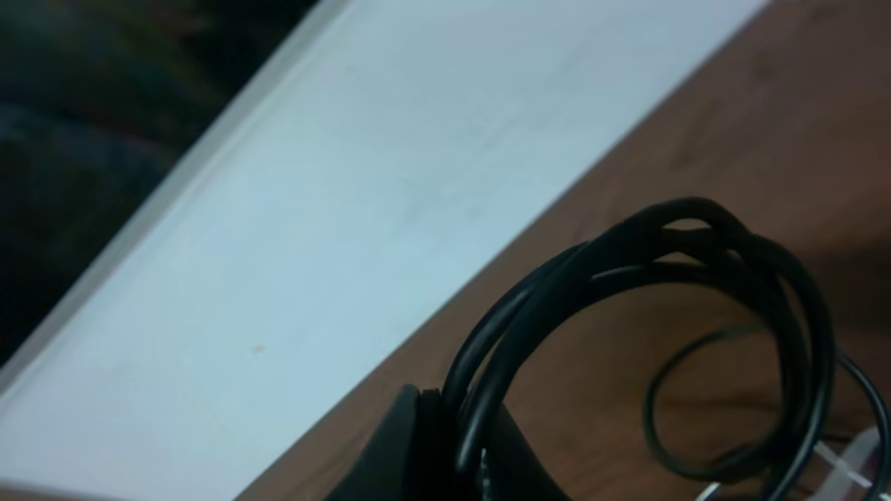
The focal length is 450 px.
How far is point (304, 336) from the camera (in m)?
0.632
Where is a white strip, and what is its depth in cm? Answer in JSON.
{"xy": [422, 118], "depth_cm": 52.4}
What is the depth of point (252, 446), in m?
0.712
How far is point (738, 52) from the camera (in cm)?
57.6
